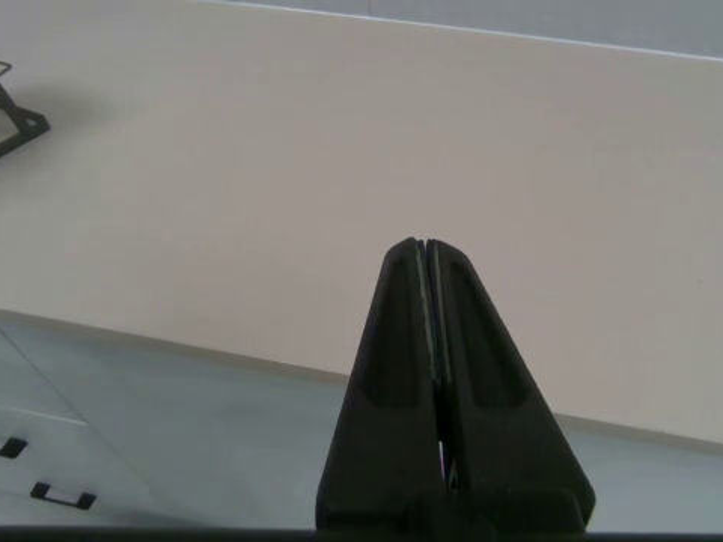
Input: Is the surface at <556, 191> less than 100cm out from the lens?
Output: Yes.
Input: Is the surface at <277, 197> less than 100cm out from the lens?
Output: Yes.
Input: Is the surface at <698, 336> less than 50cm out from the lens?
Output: Yes.
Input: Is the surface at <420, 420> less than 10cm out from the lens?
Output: Yes.
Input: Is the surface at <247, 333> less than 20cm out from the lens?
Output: No.
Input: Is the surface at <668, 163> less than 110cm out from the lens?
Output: Yes.
